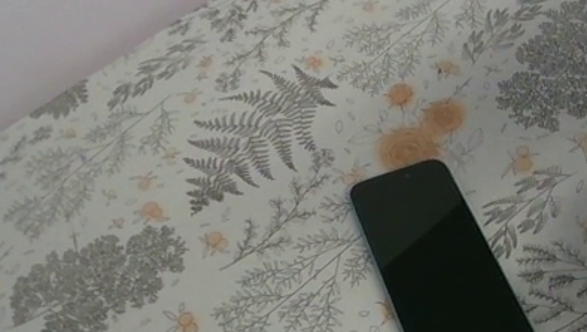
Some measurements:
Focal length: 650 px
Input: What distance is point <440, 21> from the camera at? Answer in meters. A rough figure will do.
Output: About 0.54 meters.
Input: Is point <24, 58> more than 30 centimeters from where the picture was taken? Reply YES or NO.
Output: YES
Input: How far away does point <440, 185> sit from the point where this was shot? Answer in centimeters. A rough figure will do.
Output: I'd estimate 44 centimeters.
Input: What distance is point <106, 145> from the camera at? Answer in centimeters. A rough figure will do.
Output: Estimated at 52 centimeters.
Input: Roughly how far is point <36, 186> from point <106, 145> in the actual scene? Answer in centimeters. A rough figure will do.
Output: Around 6 centimeters.
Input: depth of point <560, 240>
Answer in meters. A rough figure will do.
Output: 0.41 meters or so.
